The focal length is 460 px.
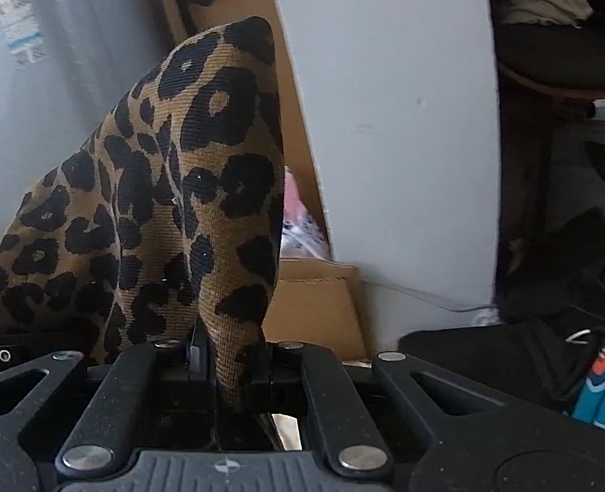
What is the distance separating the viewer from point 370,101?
569 millimetres

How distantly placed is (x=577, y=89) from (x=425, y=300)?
1.416 feet

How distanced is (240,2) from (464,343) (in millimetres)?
722

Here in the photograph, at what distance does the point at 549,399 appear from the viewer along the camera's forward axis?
0.615m

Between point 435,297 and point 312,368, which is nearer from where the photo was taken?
point 312,368

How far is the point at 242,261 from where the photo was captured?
88mm

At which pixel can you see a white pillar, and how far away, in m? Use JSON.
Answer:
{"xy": [361, 36], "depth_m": 0.521}

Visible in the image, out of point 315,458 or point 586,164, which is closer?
point 315,458

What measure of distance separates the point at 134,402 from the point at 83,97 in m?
0.749

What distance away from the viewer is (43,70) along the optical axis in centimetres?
64.0

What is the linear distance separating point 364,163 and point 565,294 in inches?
16.59

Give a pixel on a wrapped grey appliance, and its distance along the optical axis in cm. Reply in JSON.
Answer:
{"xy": [33, 49], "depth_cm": 61.8}

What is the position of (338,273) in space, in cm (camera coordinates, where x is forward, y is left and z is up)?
(70.3, -5.5, -4.1)

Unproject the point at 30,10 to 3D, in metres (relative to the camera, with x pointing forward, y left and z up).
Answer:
(0.581, 0.427, 0.378)

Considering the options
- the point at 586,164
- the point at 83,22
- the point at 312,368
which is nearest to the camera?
the point at 312,368

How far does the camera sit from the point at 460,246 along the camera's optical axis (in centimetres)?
69.6

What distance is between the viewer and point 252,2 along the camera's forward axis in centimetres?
78.5

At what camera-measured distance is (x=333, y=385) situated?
3.17 inches

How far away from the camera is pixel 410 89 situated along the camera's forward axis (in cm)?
55.6
